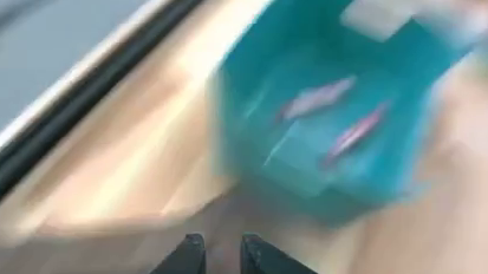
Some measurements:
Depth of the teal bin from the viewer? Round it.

Close to 0.37 m.

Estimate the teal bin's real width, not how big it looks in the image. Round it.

My estimate is 0.15 m.

